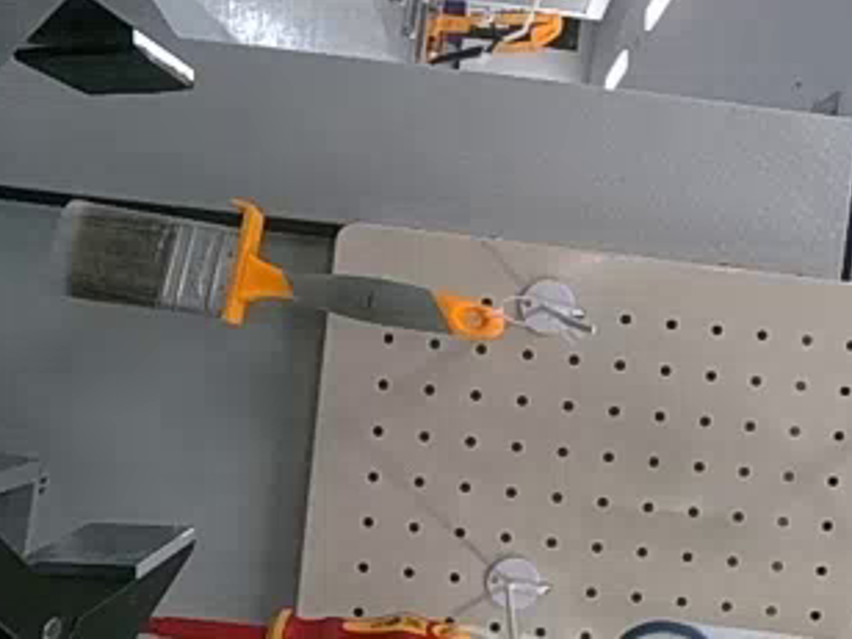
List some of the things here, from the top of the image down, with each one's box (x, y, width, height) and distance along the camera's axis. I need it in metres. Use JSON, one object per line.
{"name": "orange tool", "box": [58, 202, 448, 138], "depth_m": 0.322}
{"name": "metal pegboard hook", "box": [501, 279, 97, 61], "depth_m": 0.368}
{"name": "metal pegboard hook", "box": [487, 556, 66, 83], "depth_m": 0.371}

